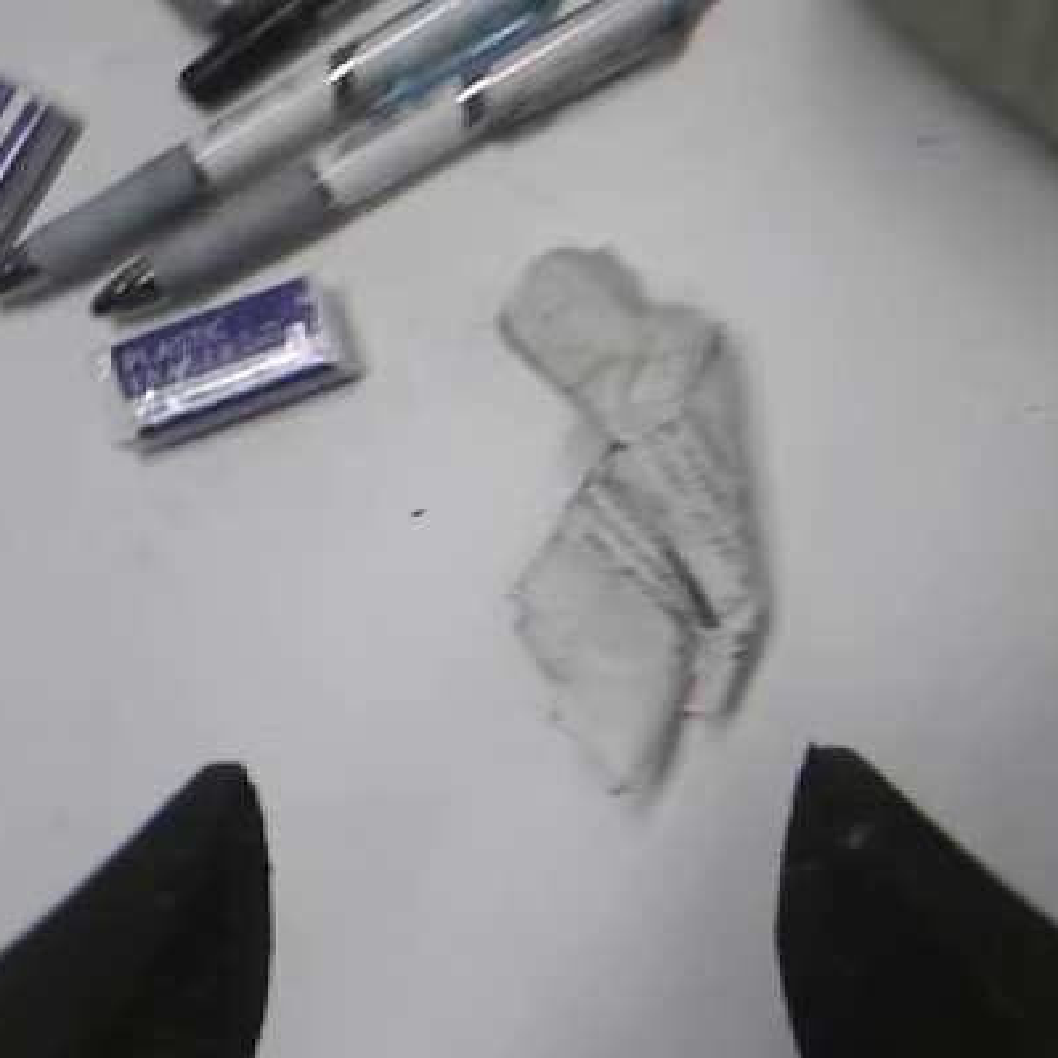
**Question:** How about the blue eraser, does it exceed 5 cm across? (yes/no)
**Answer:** no

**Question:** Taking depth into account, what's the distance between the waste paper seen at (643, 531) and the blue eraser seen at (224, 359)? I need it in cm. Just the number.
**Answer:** 8.8

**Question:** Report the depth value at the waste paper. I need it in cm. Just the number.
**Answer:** 23.7

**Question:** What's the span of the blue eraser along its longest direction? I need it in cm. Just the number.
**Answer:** 4.8

